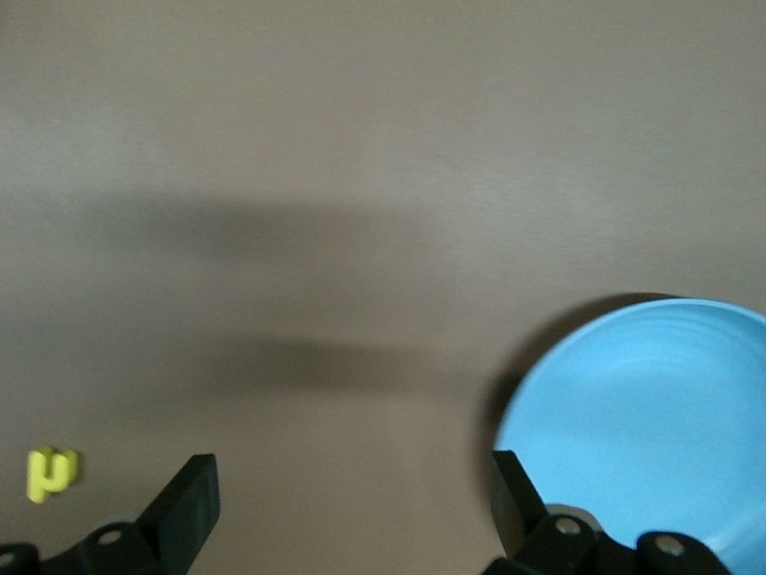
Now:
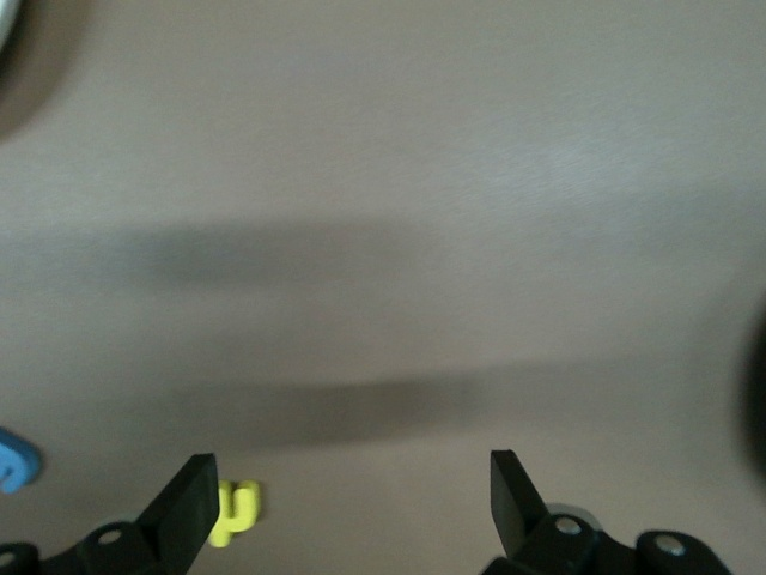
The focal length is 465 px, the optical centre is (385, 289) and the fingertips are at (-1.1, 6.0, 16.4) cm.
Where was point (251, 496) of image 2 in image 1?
[66, 462]
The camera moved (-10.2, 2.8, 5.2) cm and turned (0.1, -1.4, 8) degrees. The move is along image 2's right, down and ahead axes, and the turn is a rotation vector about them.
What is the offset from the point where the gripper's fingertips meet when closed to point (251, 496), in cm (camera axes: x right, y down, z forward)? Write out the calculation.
Same point in image 1: (66, 462)
Lens distortion: small
Without the rotation = (66, 462) rotated by (-0.1, 1.4, -8) degrees = (109, 502)
Shift in x = 109 − 251 = -142 px
Pixels from centre = 109 − 385 = -276 px
Depth = (focal length × move right − pixels from centre × move ahead) / shift = (465 × (-10.2) − (-276) × 5.2) / (-142) = (-4743 − (-1435.2)) / (-142) = -3307.8 / (-142) = 23.3 cm
Right of the camera = (x − centre x) × depth / focal length = (251 − 385) × 23.3 / 465 = -6.7 cm
Down from the camera = (y − centre y) × depth / focal length = (496 − 289) × 23.3 / 465 = 10.4 cm
Offset = (right, down, depth) − fingertips = (-6.7, 10.4, 23.3) − (-1.1, 6.0, 16.4) = (-5.6, 4.4, 6.9) cm
Between the fingers? no
